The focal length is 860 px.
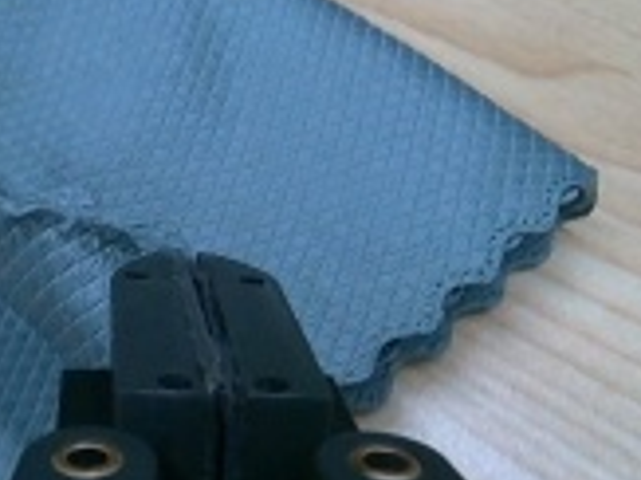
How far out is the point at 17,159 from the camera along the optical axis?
0.446ft

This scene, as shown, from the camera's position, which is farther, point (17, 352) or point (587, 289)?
point (587, 289)

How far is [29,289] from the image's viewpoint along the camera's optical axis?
11.5cm

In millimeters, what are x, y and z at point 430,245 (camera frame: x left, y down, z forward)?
(-15, 1, 128)

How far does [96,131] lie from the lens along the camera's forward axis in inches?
5.65

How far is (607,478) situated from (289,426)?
76mm

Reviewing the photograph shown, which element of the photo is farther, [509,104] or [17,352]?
[509,104]

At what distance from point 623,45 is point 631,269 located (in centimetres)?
5.8

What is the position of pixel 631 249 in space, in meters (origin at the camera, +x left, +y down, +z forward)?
(-0.051, 0.002, 0.162)

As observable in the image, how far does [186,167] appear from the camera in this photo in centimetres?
13.9

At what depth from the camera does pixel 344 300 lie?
12.4 cm

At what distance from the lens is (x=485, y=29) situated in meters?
0.20

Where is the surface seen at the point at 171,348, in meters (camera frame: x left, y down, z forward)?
(0.014, 0.010, 0.080)

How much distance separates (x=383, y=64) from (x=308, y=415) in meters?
0.09

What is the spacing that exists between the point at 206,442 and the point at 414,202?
66mm

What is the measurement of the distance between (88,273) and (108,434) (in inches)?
1.80

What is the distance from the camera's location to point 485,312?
14.8 centimetres

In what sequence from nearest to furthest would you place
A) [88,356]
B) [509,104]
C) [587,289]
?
[88,356] → [587,289] → [509,104]

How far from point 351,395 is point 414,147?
0.04 meters

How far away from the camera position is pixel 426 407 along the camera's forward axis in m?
0.13

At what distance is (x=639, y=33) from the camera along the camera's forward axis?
198mm

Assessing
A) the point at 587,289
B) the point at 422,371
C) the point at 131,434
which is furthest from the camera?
the point at 587,289

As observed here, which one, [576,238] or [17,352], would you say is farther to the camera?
[576,238]
